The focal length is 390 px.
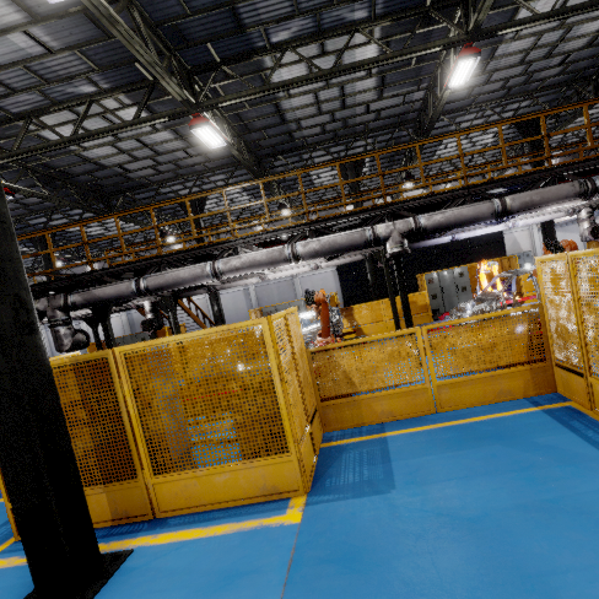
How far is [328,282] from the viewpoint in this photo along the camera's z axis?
33869mm

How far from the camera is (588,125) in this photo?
9.05 meters

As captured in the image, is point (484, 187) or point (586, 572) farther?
point (484, 187)

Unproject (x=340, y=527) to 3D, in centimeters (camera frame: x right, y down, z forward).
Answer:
(43, 235, 390)

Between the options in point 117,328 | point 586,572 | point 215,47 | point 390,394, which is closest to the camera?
point 586,572

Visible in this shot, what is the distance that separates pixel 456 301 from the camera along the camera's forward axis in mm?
17991

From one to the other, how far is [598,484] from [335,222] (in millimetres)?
7700

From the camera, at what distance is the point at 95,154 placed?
1576 cm

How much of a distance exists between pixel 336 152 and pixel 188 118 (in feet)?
27.5

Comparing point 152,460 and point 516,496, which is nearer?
point 516,496

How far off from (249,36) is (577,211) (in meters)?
11.6

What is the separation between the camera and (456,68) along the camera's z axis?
35.6 feet

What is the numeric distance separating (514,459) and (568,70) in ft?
59.6

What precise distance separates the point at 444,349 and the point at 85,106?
1191 cm

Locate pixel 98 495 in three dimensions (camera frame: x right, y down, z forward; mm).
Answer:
(-2574, 2551, 5171)

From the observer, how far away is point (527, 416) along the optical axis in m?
5.44

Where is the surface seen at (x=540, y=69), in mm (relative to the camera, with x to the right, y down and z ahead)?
(9517, -8991, 15226)

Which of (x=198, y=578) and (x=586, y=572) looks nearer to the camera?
(x=586, y=572)

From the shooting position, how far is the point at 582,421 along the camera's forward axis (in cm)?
489

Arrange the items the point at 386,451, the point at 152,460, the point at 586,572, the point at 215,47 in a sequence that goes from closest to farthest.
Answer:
the point at 586,572
the point at 152,460
the point at 386,451
the point at 215,47

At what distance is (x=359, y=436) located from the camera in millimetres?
6183

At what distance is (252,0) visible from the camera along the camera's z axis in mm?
9331

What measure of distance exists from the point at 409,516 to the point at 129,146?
52.7 feet
